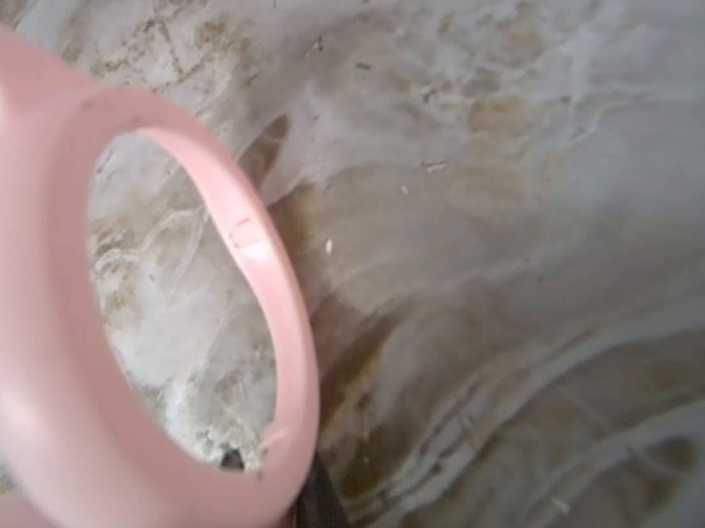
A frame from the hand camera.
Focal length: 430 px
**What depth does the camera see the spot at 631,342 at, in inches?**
It's roughly 3.4 in from the lens.

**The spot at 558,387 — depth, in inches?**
The spot at 558,387 sits about 3.5 in away.

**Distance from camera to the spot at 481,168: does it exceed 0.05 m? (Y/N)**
Y.

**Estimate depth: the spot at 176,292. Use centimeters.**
I'd estimate 11.1 cm.

